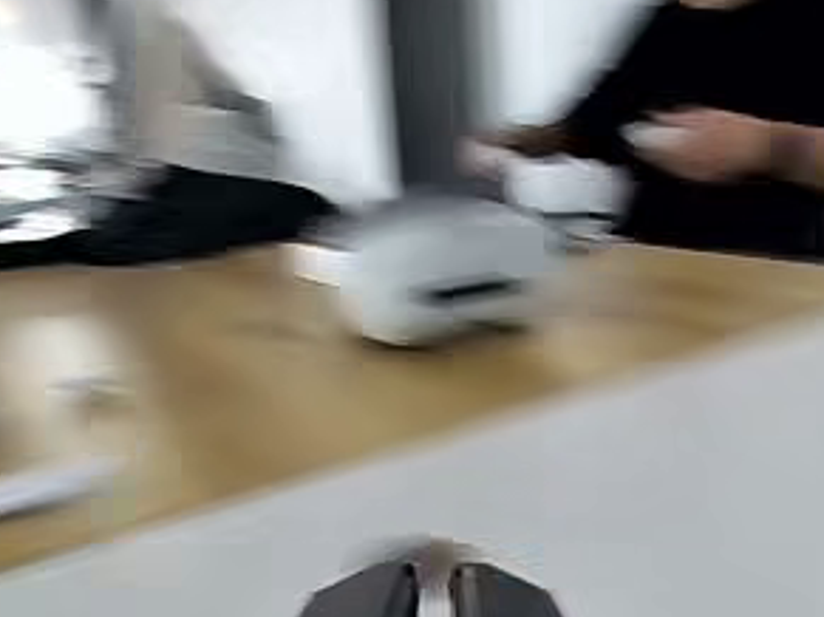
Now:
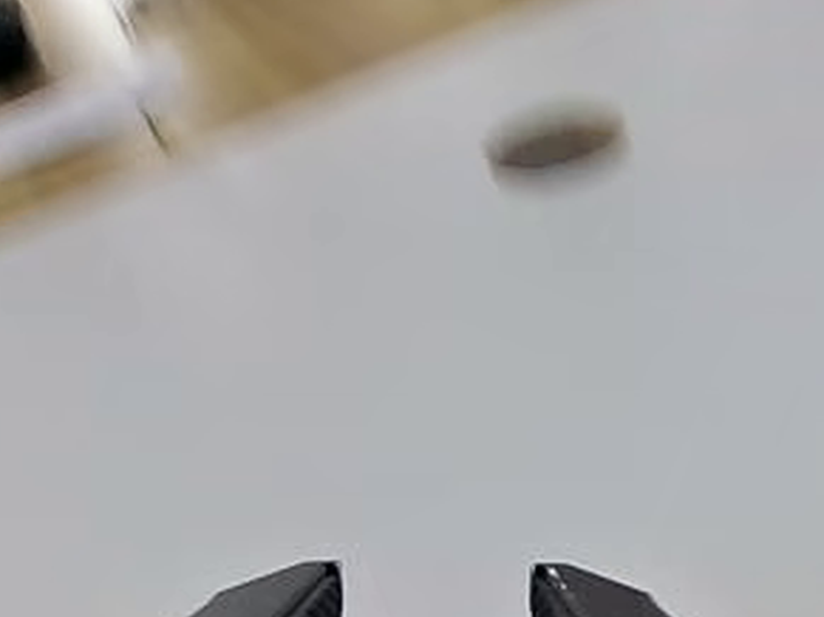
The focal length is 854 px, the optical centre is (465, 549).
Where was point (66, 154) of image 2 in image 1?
out of view
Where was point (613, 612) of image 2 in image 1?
on the gripper
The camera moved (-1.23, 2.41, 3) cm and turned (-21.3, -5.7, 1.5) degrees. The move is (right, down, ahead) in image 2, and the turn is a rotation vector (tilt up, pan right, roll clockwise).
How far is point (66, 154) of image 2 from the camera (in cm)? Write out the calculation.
Same point in image 1: out of view, so can't triangulate
Depth by eye ≈ 45.9 cm
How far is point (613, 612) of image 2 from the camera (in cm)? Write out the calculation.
Same point in image 1: it moves with the camera, so can't triangulate
Depth by eye ≈ 7.8 cm
